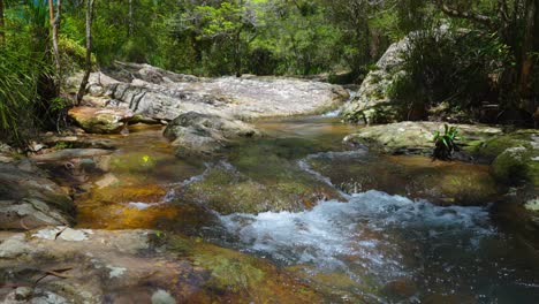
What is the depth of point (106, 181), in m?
4.58
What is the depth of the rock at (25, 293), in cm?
180.9
